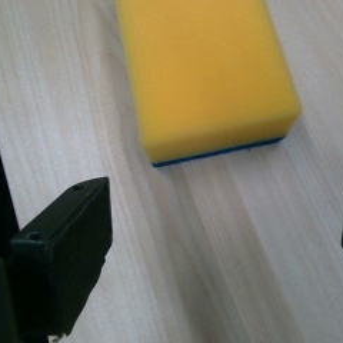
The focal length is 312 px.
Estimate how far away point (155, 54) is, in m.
0.137
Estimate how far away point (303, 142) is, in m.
0.162
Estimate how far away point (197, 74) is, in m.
0.134
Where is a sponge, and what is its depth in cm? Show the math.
Pixel: (209, 70)
Opposite edges: (131, 84), (283, 56)
Size in pixels = √((283 - 131)² + (84 - 56)²) = 155 px
Real size ≈ 6.8 cm
Distance from the camera = focal length · real size / size in pixels = 312 · 6.8 / 155 = 13.7 cm
